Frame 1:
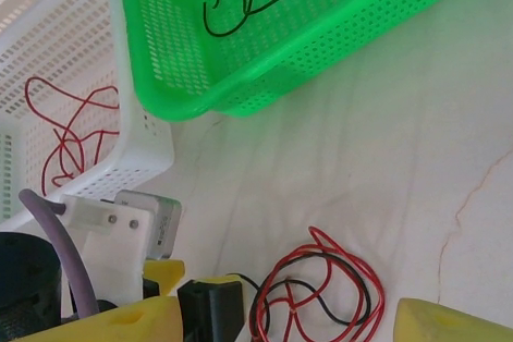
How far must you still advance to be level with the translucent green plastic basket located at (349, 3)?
About 24.2cm along the axis.

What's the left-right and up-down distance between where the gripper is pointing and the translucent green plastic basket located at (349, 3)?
Approximately 4.3cm to the right and 4.1cm up.

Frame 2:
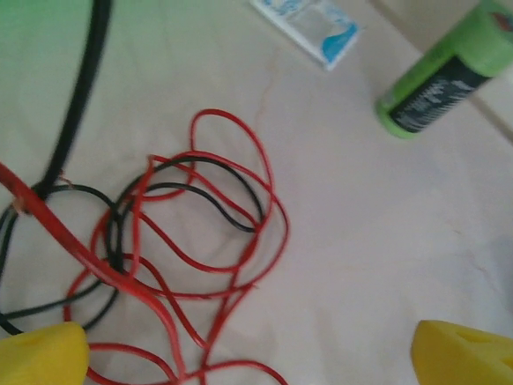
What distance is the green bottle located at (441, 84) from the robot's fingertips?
approx 26.6cm

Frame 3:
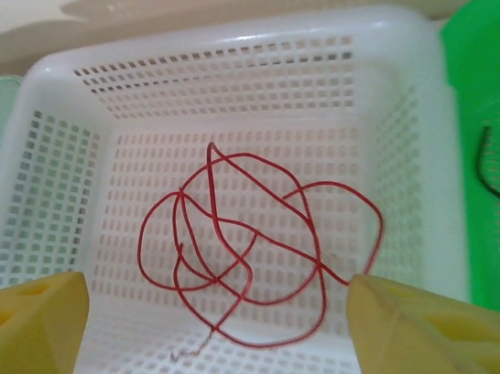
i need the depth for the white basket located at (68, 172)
I'd estimate 36.7cm.

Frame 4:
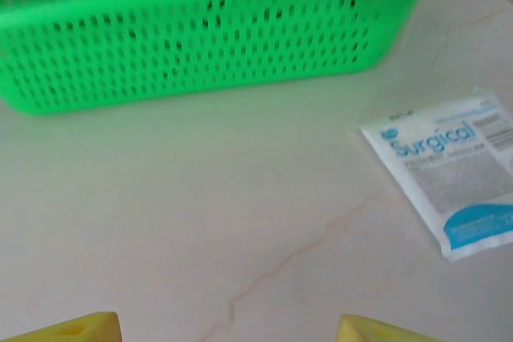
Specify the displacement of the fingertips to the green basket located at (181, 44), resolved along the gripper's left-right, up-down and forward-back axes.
Looks like 3.0cm to the left, 6.3cm up and 17.6cm forward.

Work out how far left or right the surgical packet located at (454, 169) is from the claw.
About 13.6cm to the right.

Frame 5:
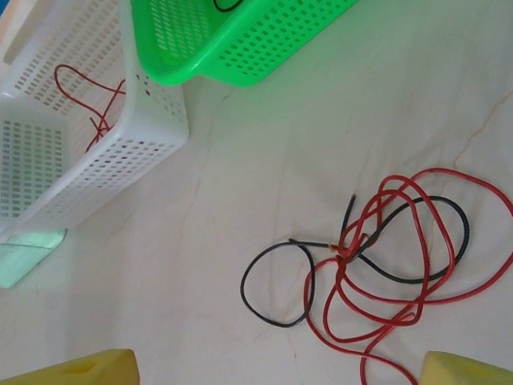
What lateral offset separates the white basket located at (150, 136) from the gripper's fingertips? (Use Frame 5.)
Best guess: 12.8cm to the left.

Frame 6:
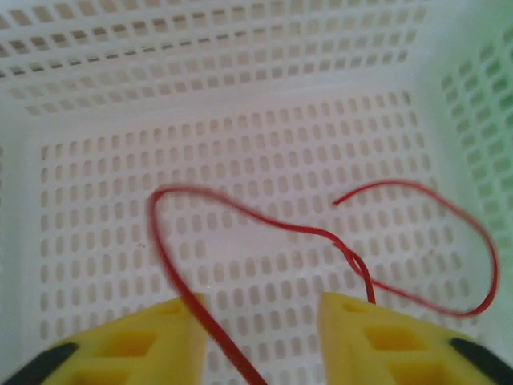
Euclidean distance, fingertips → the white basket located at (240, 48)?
15.1cm in a straight line.

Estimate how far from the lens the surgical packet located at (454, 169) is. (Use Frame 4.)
Close to 21.0cm.

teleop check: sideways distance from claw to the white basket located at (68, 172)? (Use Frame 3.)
15.1cm to the left, more or less.

